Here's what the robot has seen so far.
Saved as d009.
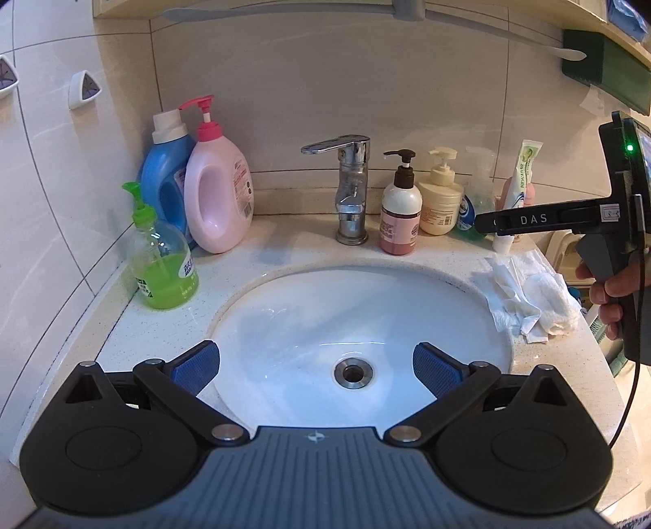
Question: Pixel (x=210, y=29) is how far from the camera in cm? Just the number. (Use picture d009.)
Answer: 34.9

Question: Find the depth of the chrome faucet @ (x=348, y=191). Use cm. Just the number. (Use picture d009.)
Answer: 35.0

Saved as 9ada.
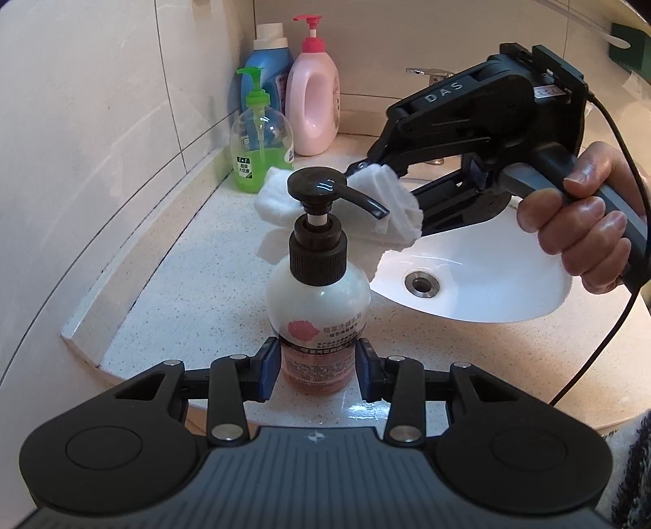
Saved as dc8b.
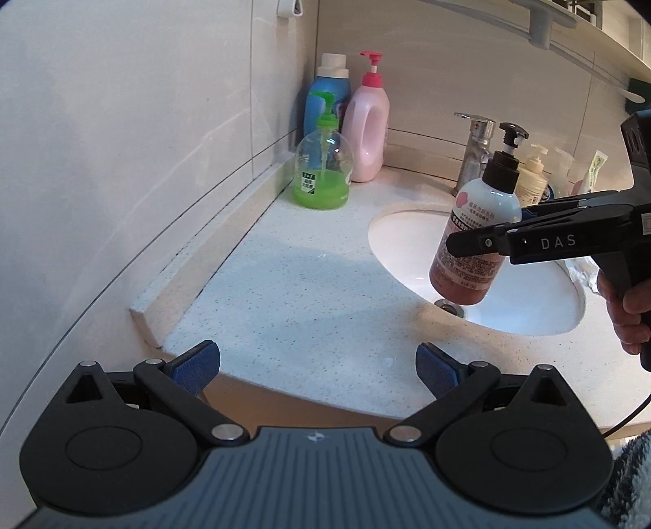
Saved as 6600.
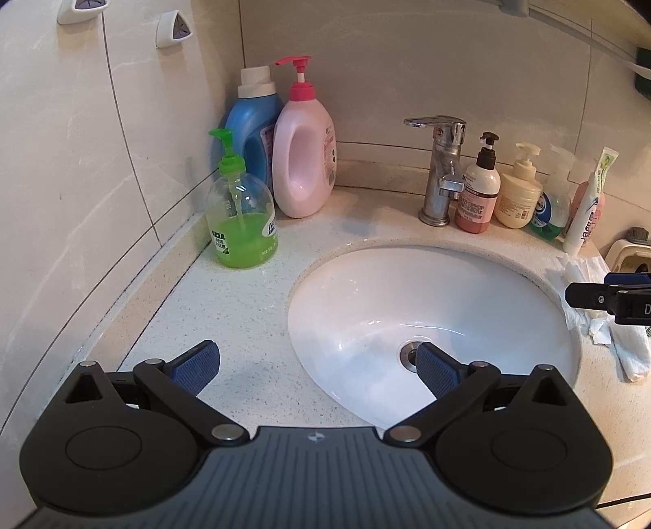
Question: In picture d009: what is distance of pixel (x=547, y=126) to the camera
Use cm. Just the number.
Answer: 39.4

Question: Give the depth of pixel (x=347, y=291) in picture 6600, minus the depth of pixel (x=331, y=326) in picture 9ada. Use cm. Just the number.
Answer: 29.8

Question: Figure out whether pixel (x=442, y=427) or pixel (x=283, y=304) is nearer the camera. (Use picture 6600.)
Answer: pixel (x=442, y=427)

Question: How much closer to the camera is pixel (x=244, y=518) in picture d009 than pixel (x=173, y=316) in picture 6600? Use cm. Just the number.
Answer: 27.6

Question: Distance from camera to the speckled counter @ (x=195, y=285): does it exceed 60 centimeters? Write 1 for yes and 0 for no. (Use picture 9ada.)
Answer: 0

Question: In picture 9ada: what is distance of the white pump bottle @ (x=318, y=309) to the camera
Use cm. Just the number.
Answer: 12.4

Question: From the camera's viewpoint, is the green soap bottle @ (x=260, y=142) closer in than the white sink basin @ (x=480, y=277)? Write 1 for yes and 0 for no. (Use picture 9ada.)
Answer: 1

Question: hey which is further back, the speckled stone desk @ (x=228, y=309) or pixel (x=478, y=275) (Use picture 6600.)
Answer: pixel (x=478, y=275)

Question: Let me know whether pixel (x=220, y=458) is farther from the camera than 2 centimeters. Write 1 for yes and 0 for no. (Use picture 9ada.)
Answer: 1

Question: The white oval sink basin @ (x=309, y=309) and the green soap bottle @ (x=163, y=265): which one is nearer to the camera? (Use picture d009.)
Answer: green soap bottle

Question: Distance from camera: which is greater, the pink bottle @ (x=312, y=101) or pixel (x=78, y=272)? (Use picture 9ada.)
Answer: pink bottle @ (x=312, y=101)

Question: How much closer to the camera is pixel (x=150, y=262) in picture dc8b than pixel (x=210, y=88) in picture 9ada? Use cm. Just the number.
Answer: 12.9

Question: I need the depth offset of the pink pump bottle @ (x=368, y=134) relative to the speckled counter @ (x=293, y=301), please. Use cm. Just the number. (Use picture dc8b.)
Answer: 17.8

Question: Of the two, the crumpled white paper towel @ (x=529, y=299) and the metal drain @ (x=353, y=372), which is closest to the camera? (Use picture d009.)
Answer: crumpled white paper towel

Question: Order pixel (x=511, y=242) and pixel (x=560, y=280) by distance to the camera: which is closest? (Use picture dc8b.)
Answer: pixel (x=511, y=242)

